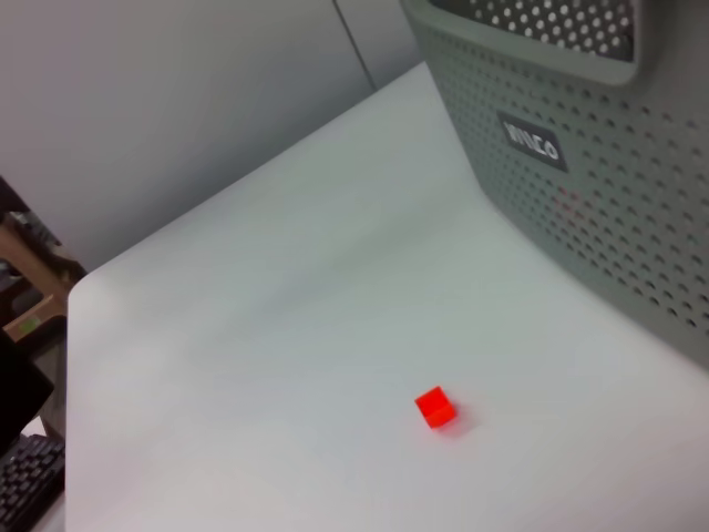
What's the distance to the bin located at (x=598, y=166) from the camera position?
27.0 cm
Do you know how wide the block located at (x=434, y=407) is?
1.6 cm
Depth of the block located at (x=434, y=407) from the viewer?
34.2 cm
